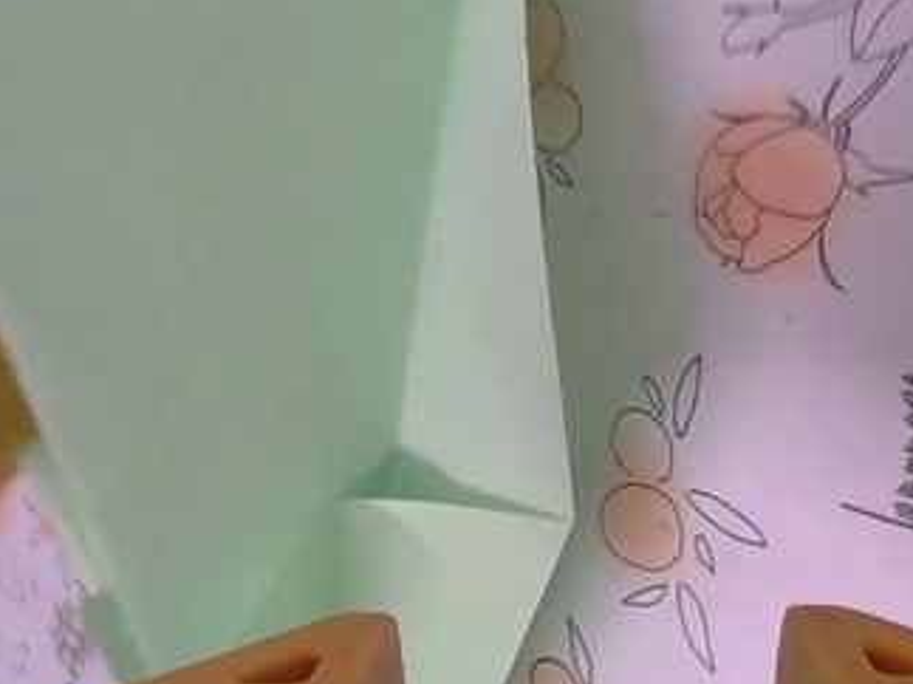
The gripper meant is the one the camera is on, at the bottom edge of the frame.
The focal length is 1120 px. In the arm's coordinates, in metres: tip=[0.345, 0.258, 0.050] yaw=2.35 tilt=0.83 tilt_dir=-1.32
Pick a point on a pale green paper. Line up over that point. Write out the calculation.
Pale green paper: pixel (196, 7)
Spot straight below the gripper: (816, 558)
Error right in the picture ≈ -0.058 m
Error up in the picture ≈ 0.060 m
Picture right, in the arm's axes = (cos(yaw), sin(yaw)) = (cos(2.35), sin(2.35)) = (-0.703, 0.711)
Picture up, in the arm's axes = (-sin(yaw), cos(yaw)) = (-0.711, -0.703)
Move = error right · picture right + error up · picture up = -0.058 · (-0.703, 0.711) + 0.060 · (-0.711, -0.703) = (-0.002, -0.083) m
New position = tip + move = (0.345, 0.258) + (-0.002, -0.083) = (0.343, 0.175) m
Length of the move = √((-0.002)² + (-0.083)²) = 0.083 m
Lined up already (within 0.02 m)? 0.083 ≥ 0.02, so no
